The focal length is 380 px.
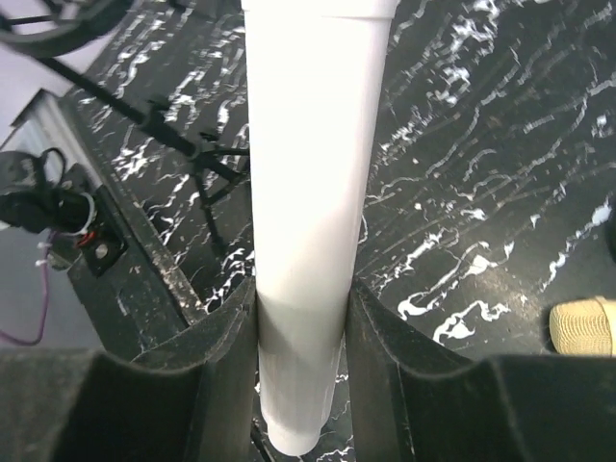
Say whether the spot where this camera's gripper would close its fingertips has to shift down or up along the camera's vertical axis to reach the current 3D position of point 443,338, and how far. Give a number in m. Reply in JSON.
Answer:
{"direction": "down", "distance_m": 0.075}

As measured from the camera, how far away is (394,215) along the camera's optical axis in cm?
38.6

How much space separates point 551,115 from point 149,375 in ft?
1.348

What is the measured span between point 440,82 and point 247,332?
384mm

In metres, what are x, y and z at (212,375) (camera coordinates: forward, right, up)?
(0.065, -0.017, -0.024)

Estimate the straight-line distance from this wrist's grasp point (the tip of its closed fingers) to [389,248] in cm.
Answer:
24.6

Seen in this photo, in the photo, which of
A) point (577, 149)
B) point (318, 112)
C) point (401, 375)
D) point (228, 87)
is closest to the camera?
point (401, 375)

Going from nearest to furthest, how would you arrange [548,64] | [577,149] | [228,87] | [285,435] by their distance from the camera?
[285,435], [577,149], [548,64], [228,87]

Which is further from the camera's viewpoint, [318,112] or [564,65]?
[564,65]

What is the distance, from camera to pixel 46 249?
23.29 inches

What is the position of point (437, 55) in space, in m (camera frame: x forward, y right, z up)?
(0.406, 0.140, 0.195)

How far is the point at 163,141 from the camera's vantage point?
0.347 m

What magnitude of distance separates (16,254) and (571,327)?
766 millimetres

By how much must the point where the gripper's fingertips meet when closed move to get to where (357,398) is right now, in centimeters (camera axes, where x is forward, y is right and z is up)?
(-3.9, 1.6, -2.8)

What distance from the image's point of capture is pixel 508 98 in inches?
14.43

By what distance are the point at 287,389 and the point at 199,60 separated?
53.9 centimetres

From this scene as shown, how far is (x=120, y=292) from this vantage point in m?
0.514

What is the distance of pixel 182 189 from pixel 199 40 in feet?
0.766

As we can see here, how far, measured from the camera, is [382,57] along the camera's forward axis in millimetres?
83

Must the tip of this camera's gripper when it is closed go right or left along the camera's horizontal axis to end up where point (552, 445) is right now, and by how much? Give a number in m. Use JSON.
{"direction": "right", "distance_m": 0.021}

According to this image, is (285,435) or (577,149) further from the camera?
(577,149)

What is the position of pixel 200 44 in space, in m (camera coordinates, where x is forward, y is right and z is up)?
(0.556, -0.160, 0.282)

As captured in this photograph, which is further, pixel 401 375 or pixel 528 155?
pixel 528 155

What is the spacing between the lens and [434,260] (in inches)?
14.22

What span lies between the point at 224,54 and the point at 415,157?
32.1cm

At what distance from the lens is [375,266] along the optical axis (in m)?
0.382

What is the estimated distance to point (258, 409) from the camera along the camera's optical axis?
40.6 cm
